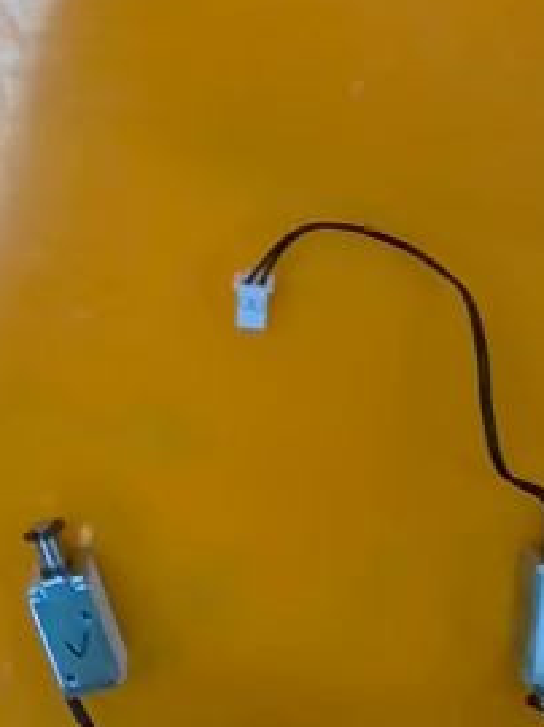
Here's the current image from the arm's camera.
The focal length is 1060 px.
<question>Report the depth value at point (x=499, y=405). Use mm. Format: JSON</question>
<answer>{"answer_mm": 176}</answer>
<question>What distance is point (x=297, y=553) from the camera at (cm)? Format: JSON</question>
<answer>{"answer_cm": 17.9}</answer>
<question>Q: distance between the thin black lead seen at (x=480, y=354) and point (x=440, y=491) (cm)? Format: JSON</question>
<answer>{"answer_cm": 2.4}</answer>
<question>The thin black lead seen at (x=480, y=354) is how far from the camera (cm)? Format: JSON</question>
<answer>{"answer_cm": 17.3}</answer>
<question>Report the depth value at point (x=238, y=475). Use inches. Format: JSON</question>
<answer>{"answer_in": 6.9}</answer>
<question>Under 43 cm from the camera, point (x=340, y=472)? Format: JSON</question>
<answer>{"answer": true}</answer>
